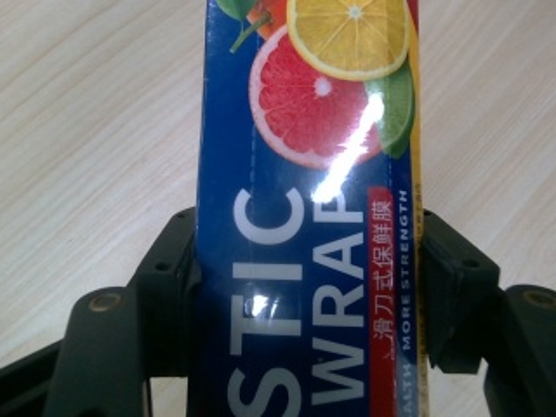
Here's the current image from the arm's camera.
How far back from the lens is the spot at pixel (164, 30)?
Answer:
about 21.4 cm
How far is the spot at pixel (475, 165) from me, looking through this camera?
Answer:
about 23.5 cm
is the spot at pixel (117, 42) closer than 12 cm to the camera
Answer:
no
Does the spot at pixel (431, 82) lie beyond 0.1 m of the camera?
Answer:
yes
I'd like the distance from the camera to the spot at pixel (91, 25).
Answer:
about 20.8 cm
